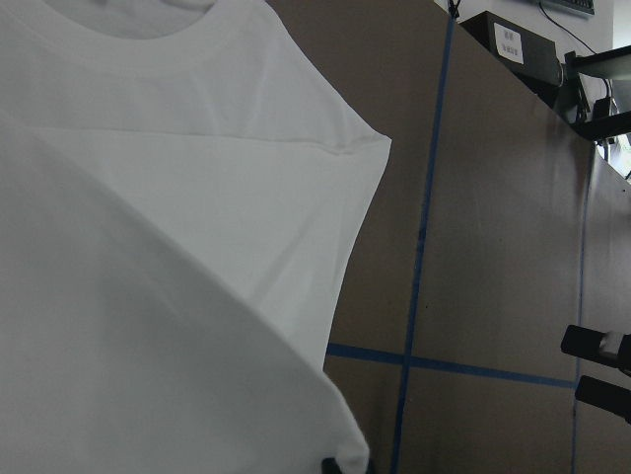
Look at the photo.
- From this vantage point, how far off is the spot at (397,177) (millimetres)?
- Its depth is about 467 millimetres.
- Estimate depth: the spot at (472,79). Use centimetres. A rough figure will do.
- Depth: 57 centimetres.
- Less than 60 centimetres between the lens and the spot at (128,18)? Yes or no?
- Yes
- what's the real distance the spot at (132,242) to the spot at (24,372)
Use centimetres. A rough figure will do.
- Roughly 9 centimetres.
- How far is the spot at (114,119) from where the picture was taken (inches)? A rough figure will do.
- Depth: 12 inches.
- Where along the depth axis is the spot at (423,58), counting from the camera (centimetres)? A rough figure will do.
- Roughly 51 centimetres from the viewpoint.
